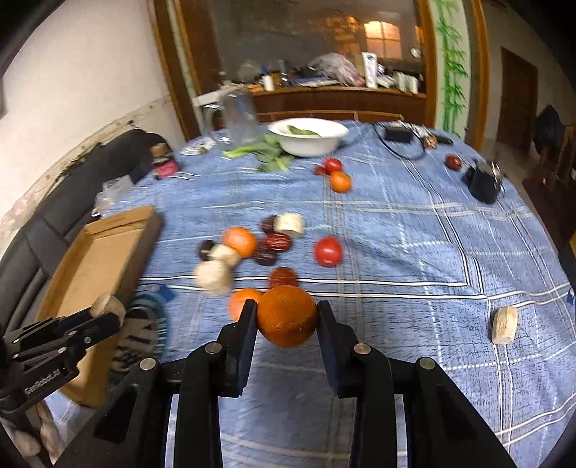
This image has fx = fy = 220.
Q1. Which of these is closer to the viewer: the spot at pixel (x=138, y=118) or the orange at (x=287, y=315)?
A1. the orange at (x=287, y=315)

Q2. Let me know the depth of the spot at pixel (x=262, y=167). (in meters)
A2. approximately 0.388 meters

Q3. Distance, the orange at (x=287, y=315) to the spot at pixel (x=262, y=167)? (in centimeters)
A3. approximately 34.0 centimeters

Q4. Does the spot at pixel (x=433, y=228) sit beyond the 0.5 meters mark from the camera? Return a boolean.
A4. false

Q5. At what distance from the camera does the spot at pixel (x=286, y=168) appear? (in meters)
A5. approximately 0.369 meters

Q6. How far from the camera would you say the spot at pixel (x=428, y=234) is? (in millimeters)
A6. approximately 214 millimeters

